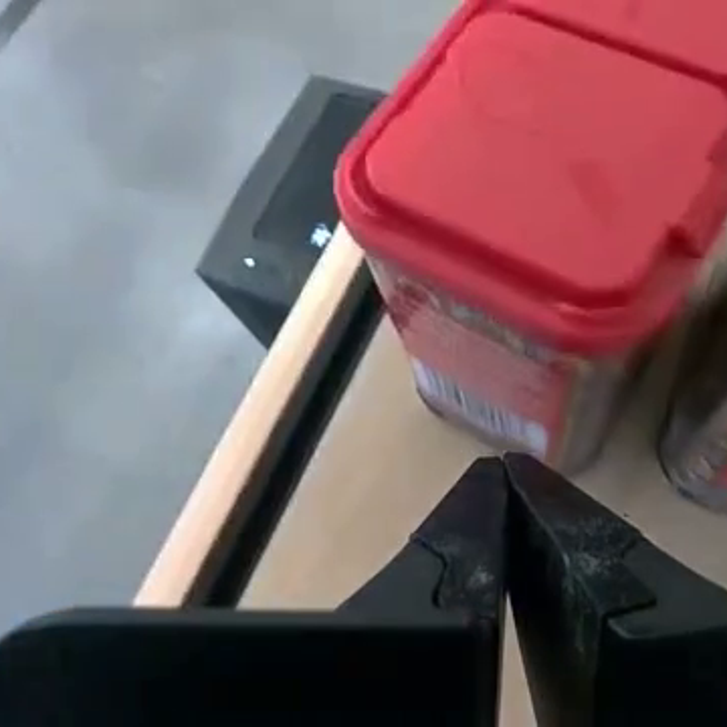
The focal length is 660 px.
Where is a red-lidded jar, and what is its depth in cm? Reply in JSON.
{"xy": [558, 150], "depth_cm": 8.3}
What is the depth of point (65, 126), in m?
1.449
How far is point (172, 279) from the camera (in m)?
1.248
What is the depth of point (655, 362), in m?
0.157
